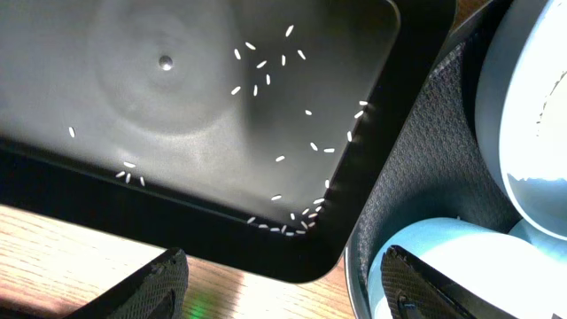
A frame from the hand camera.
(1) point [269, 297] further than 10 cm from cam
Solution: Yes.
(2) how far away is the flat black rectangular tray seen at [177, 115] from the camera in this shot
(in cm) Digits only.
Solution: 20
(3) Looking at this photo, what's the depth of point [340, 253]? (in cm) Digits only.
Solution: 19
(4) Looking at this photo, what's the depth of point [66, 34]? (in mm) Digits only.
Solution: 180
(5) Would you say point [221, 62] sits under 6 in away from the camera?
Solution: No.
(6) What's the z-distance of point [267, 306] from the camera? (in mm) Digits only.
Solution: 229
